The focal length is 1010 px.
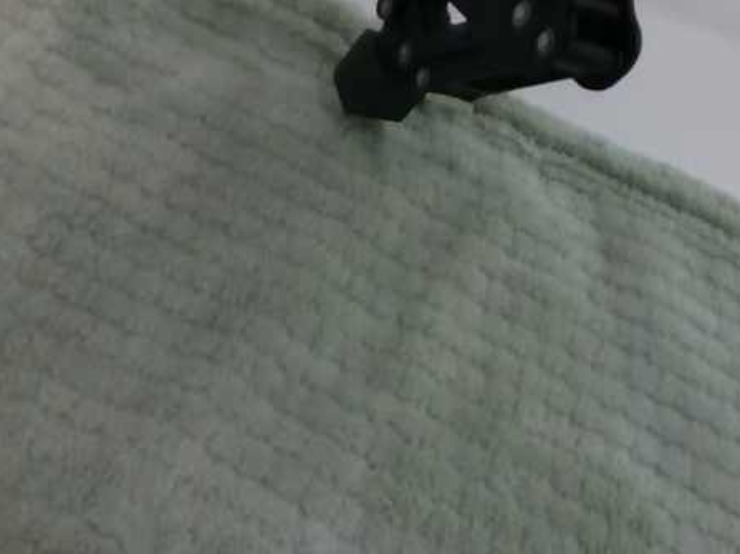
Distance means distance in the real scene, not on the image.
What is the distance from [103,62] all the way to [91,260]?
62 mm

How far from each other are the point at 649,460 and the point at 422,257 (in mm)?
75

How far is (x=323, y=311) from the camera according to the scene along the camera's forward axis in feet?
0.801

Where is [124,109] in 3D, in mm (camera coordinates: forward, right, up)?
(261, -63, 43)

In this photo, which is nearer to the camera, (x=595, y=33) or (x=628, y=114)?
(x=595, y=33)

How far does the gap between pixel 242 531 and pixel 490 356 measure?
0.076m

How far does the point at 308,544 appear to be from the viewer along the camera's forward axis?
21.3cm

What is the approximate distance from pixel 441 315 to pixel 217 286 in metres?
0.056

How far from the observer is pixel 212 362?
0.753ft

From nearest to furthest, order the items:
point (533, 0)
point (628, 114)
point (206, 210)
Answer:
point (533, 0) < point (206, 210) < point (628, 114)

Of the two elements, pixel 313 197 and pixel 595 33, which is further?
pixel 313 197

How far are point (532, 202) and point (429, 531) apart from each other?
102 mm

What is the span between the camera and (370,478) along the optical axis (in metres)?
0.224

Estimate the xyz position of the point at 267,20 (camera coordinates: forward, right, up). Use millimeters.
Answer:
(289, -29, 73)

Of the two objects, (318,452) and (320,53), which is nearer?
(318,452)

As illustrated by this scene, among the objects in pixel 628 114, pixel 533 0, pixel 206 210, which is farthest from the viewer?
pixel 628 114

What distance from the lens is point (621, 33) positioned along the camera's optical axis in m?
0.208

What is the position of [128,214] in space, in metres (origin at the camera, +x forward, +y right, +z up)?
(0.245, -0.059, 0.015)

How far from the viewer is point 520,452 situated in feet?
0.778

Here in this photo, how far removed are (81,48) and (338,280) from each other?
94 mm

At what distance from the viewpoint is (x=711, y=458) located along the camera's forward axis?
0.249 meters

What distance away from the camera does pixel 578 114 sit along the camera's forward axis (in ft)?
1.006

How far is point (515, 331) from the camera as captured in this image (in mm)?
255
